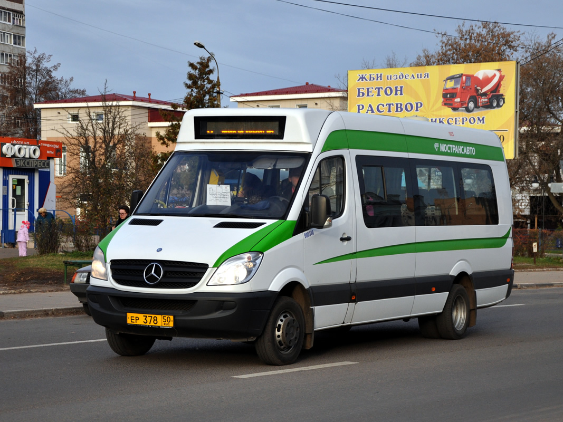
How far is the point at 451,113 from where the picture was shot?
32.9 m

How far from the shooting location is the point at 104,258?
8.25 m

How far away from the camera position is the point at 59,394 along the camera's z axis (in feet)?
22.9

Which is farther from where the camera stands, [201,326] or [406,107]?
[406,107]

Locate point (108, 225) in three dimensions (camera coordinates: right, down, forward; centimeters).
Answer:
(-498, 42, 2382)

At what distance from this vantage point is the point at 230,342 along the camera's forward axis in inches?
407

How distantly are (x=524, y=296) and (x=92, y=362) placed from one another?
1323 centimetres

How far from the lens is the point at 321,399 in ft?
22.8

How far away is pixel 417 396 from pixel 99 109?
64.2 meters

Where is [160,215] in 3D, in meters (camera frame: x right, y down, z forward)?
(-1.29, 0.05, 8.76)

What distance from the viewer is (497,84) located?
106 ft

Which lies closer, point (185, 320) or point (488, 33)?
point (185, 320)

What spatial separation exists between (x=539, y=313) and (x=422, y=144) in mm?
5582

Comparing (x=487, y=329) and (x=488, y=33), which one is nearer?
(x=487, y=329)

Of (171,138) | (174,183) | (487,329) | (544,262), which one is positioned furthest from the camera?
(171,138)

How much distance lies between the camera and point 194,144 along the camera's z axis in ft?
30.5

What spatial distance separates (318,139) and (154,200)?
1907 millimetres

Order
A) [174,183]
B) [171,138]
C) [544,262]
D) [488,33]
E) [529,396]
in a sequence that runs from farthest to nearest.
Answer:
[488,33], [171,138], [544,262], [174,183], [529,396]

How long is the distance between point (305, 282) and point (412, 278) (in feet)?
7.36

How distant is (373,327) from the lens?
41.4 ft

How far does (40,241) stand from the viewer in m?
23.5

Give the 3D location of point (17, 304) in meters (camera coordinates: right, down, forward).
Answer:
(-4.61, 1.62, 14.39)

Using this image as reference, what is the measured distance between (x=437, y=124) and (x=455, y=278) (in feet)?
7.02
